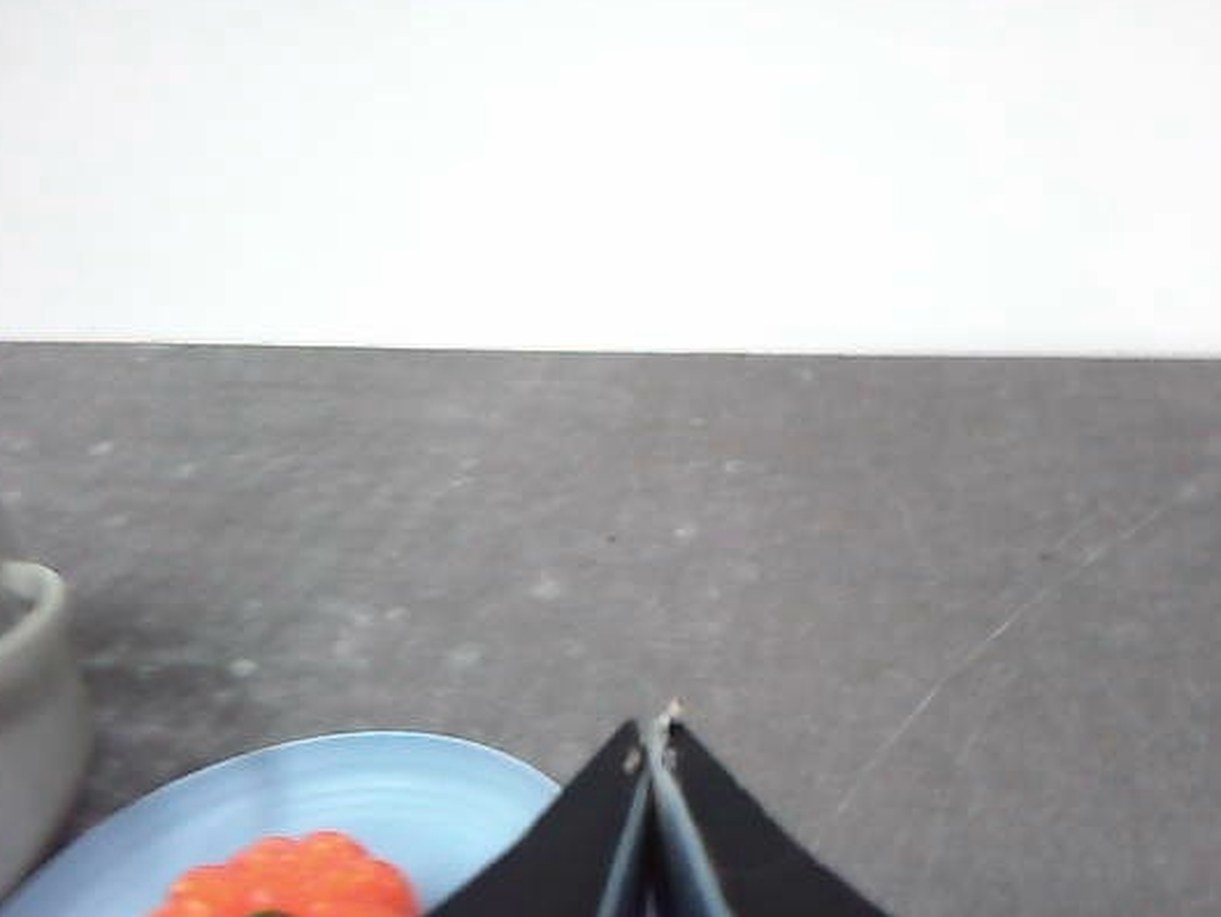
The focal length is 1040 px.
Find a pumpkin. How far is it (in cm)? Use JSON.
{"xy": [275, 899], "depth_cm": 29.1}
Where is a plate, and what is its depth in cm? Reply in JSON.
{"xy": [391, 792], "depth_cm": 39.1}
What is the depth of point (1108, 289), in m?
0.729
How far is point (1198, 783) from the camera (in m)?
0.387
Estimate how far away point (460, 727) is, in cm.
43.6
